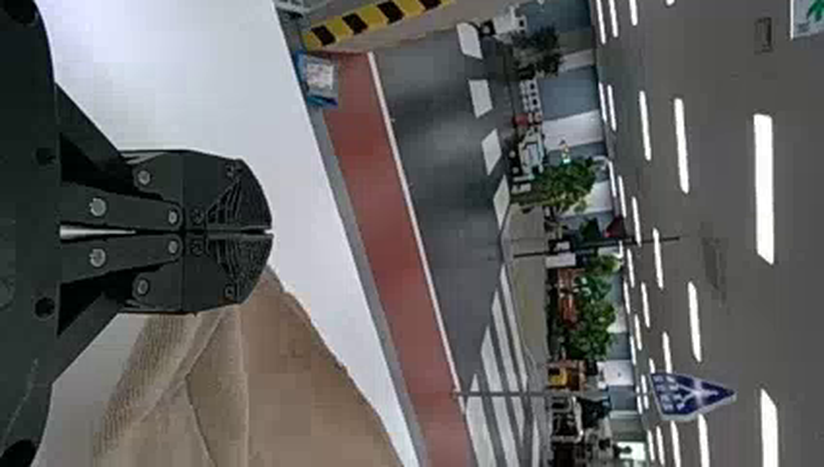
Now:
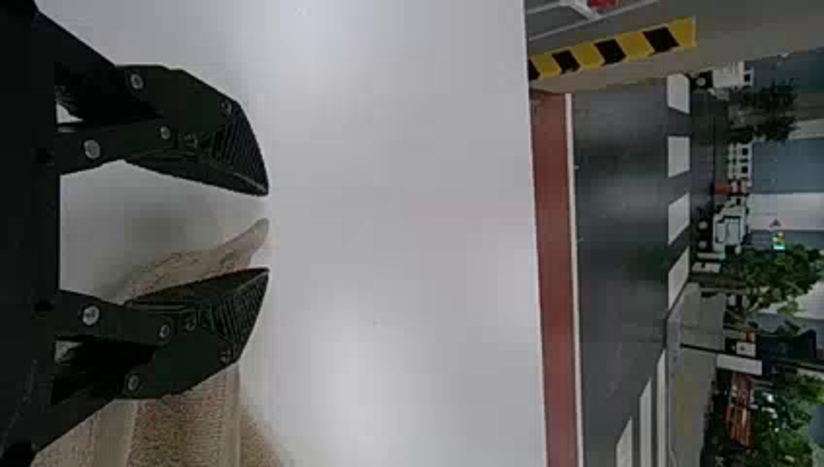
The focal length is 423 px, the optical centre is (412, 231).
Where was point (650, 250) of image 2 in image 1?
[473, 182]
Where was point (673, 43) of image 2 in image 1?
[437, 1]
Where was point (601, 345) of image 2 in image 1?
[449, 271]
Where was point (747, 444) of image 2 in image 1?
[575, 320]
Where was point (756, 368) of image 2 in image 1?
[572, 260]
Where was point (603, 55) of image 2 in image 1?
[386, 14]
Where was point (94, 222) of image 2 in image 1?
out of view
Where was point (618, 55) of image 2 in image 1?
[398, 13]
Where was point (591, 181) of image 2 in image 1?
[411, 131]
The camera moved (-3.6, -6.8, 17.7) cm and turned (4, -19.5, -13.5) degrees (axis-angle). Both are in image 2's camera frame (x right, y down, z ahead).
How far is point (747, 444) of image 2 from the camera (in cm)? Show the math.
In image 1: (575, 320)
Lens distortion: small
Without the rotation = (575, 320) rotated by (-4, 19.5, 13.5) degrees = (741, 439)
Disparity in x = 741 - 747 = -6 px, too small to triangulate
Estimated depth ≈ 840.2 cm
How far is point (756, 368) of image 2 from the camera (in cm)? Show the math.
In image 1: (572, 260)
Lens distortion: small
Without the rotation = (572, 260) rotated by (-4, 19.5, 13.5) degrees = (752, 365)
Disparity in x = 752 - 756 = -4 px, too small to triangulate
Estimated depth ≈ 984.0 cm
